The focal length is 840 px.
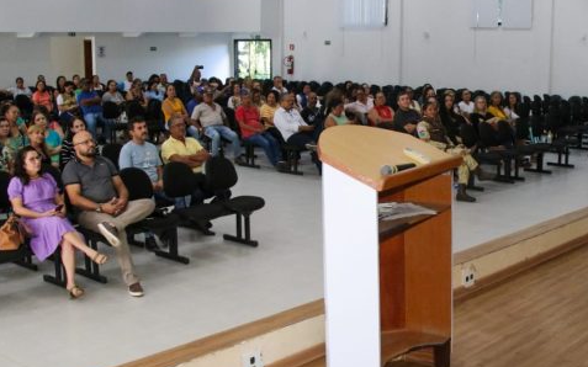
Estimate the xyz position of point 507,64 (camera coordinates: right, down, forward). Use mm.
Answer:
(4408, -2459, 17130)

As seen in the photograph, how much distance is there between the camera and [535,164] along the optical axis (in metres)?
11.6

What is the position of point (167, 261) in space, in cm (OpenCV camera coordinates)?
(-101, 62, 673)

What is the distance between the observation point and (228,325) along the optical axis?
5179mm

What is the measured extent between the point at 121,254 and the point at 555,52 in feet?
41.4

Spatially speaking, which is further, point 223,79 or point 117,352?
point 223,79

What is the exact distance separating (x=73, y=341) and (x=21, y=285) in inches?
53.5

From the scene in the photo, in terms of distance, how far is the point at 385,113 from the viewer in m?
12.4

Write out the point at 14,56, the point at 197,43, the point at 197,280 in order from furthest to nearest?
the point at 197,43
the point at 14,56
the point at 197,280

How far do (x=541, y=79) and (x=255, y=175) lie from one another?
829 centimetres

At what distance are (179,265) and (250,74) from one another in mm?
16118

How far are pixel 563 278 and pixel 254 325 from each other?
2.68 meters

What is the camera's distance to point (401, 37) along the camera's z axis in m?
18.7

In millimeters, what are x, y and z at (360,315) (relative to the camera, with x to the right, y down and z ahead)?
(294, 585, 3689)

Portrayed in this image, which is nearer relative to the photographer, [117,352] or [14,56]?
[117,352]

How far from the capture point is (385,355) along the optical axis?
400 centimetres

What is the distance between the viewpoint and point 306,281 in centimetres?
610

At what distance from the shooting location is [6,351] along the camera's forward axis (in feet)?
15.8

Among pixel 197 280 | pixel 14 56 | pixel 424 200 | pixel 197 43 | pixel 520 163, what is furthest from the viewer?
pixel 197 43

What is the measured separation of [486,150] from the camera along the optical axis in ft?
32.9

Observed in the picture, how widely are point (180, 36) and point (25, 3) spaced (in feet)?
17.6

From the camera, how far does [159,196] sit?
7379mm

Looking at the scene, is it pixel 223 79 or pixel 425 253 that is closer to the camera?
pixel 425 253
